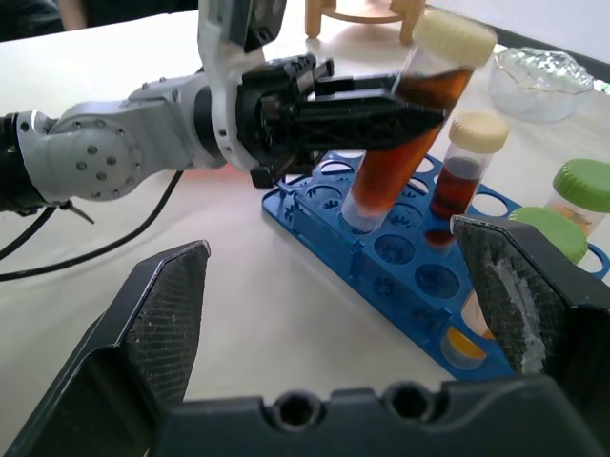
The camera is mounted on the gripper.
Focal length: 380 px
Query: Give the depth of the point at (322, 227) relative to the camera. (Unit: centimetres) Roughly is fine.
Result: Along the camera's viewing axis, the point at (322, 227) is 27 cm out.
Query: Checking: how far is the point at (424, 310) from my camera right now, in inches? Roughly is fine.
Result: Measured from the camera, the point at (424, 310) is 9 in away.
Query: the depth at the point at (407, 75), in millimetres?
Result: The point at (407, 75) sits 179 mm from the camera.
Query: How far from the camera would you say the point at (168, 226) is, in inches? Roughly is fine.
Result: The point at (168, 226) is at a depth of 12 in.
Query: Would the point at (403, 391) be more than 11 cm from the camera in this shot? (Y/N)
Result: N
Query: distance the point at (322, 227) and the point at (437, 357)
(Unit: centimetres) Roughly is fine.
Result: distance from the point at (322, 227) to the point at (437, 357) is roughly 11 cm
